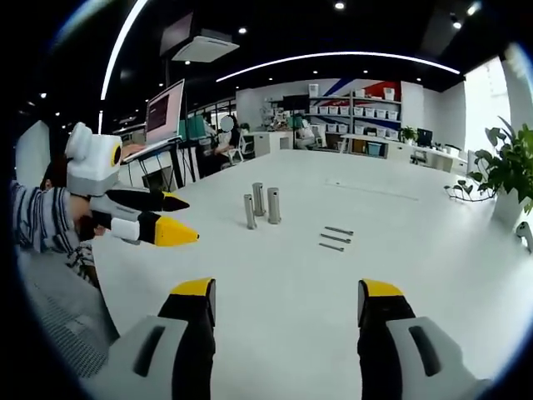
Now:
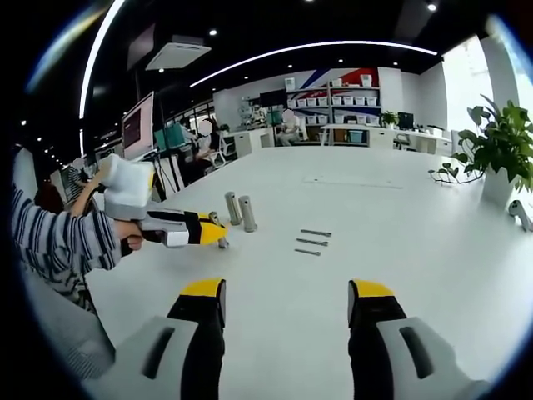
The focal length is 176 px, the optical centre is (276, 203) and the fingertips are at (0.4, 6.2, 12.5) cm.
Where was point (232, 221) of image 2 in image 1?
[256, 212]
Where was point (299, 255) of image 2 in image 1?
[322, 249]
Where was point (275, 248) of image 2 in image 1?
[299, 241]
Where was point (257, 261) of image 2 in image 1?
[281, 251]
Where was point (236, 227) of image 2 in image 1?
[260, 218]
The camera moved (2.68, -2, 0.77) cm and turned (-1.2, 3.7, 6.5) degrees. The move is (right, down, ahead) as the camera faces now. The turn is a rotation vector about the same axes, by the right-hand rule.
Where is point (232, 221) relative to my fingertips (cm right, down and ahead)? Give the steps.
In image 1: (256, 212)
Lens distortion: too large to triangulate
Estimated depth ≈ 34.7 cm
Right of the camera ≈ -8.9 cm
Down from the camera ≈ 3.5 cm
Offset = (right, down, depth) − fingertips = (-8.9, 3.5, 34.7) − (0.4, 6.2, 12.5) = (-9.3, -2.7, 22.2) cm
If I closed now, would that point be between the fingertips? no
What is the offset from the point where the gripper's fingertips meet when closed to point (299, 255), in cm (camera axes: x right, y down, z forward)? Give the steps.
In image 1: (322, 249)
Lens distortion: too large to triangulate
Estimated depth ≈ 25.2 cm
Right of the camera ≈ 3.3 cm
Down from the camera ≈ 7.7 cm
Offset = (right, down, depth) − fingertips = (3.3, 7.7, 25.2) − (0.4, 6.2, 12.5) = (2.9, 1.5, 12.7) cm
If I closed now, would that point be between the fingertips? no
